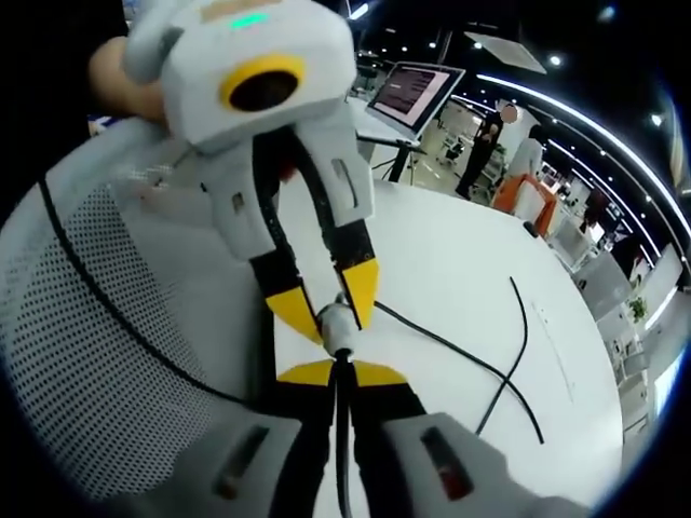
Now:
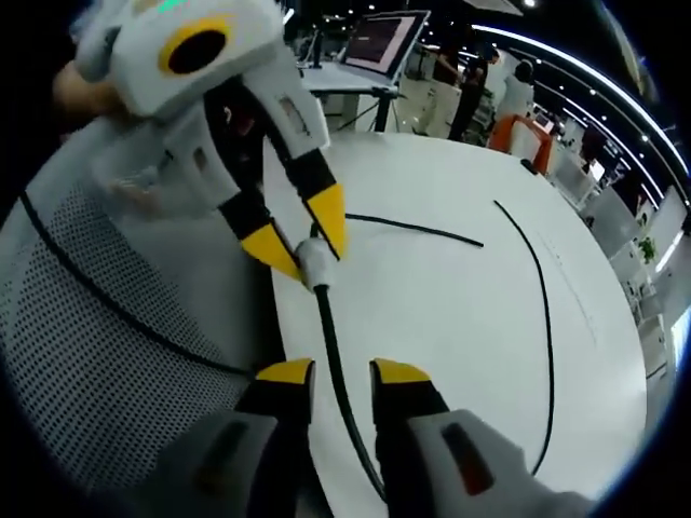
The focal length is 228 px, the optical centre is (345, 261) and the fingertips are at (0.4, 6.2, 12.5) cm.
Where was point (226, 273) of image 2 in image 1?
[224, 290]
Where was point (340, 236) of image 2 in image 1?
[367, 312]
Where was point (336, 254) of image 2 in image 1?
[359, 324]
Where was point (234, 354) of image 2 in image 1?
[222, 375]
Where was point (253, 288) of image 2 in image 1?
[248, 314]
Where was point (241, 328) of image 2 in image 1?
[232, 351]
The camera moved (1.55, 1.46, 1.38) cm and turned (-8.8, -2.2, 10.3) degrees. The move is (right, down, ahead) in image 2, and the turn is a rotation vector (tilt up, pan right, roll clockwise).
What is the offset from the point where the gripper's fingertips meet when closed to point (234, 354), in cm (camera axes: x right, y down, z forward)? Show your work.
Same point in image 1: (222, 375)
Lens distortion: too large to triangulate
Depth ≈ 19.3 cm
Right of the camera ≈ -10.9 cm
Down from the camera ≈ 9.2 cm
Offset = (right, down, depth) − fingertips = (-10.9, 9.2, 19.3) − (0.4, 6.2, 12.5) = (-11.3, 3.0, 6.8) cm
Between the fingers? no
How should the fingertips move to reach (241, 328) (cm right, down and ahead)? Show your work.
Same point in image 1: (232, 351)
Lens distortion: significant, but it mostly cancels in the depth
Without the rotation = (232, 351) rotated by (8.8, 2.2, -10.3) degrees = (262, 328)
Disparity in x = 262 − 241 = 21 px
Pixels from centre = 262 − 345 = -83 px
Depth = (focal length × move right − pixels from centre × move ahead) / disparity = (228 × 1.55 − (-83) × 1.38) / 21 = (353.4 − (-114.54)) / 21 = 467.94 / 21 = 22.3 cm
Right of the camera ≈ -11.3 cm
Down from the camera ≈ 7.3 cm
Offset = (right, down, depth) − fingertips = (-11.3, 7.3, 22.3) − (0.4, 6.2, 12.5) = (-11.7, 1.1, 9.8) cm
Between the fingers? no
